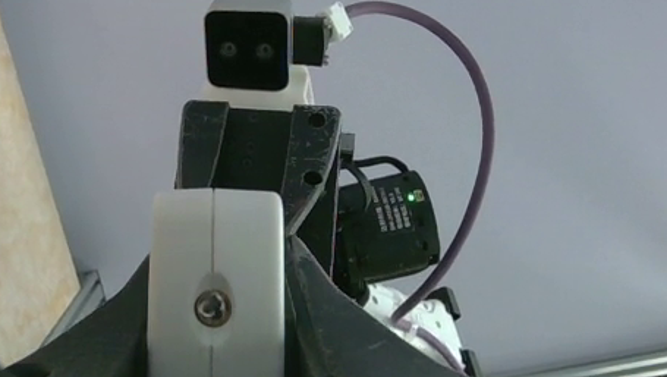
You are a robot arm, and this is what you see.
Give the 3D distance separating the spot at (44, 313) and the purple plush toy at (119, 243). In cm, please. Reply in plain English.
I can't answer that: there isn't a purple plush toy in the photo.

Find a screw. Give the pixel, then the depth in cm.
(216, 307), 9.1 centimetres

